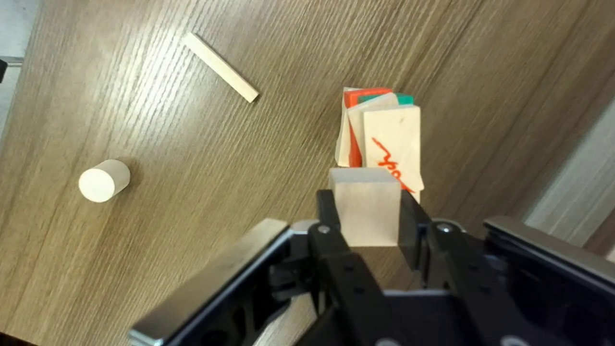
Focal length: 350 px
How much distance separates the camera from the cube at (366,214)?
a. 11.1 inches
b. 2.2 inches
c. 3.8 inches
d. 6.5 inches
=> d
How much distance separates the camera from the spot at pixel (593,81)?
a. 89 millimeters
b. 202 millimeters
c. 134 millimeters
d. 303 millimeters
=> d
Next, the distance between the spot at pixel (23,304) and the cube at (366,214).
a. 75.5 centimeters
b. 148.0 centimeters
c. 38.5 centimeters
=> c
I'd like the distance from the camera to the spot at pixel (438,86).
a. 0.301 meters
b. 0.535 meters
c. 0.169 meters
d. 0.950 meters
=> a
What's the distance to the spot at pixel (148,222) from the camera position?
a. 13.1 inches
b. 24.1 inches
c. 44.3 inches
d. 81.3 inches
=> a
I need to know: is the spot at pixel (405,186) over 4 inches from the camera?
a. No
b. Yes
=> b
